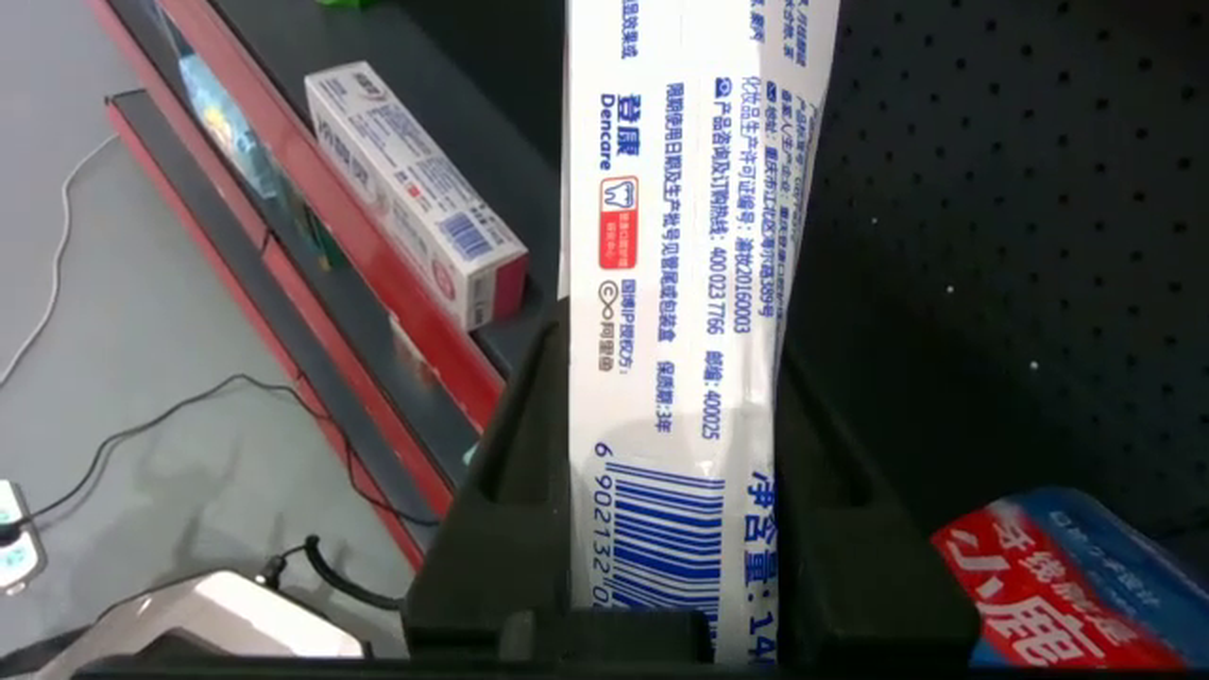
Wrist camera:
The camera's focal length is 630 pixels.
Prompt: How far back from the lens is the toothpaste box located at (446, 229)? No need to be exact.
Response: Approximately 36cm.

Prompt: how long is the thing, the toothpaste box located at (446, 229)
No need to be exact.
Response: It's about 20cm long.

